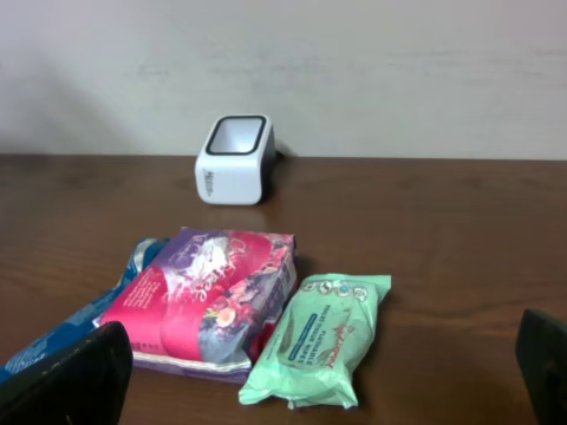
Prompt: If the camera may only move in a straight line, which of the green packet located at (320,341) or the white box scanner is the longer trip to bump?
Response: the white box scanner

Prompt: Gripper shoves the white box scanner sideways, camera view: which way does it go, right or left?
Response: left

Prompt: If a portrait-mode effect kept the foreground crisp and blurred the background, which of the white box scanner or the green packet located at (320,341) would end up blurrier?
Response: the white box scanner

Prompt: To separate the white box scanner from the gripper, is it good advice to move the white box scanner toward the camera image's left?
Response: yes

